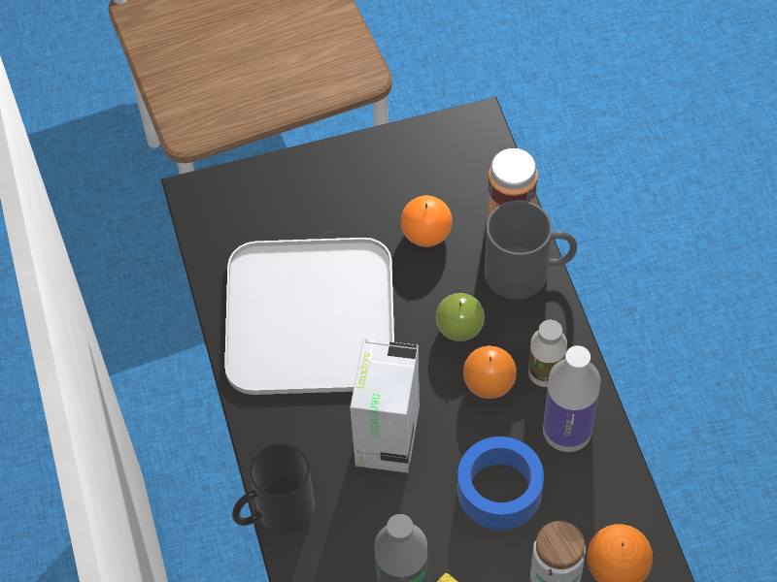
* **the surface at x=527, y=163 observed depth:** 2.3m
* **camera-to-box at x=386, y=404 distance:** 2.1m
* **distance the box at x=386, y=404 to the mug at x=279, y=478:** 0.2m
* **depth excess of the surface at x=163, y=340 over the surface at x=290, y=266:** 1.0m
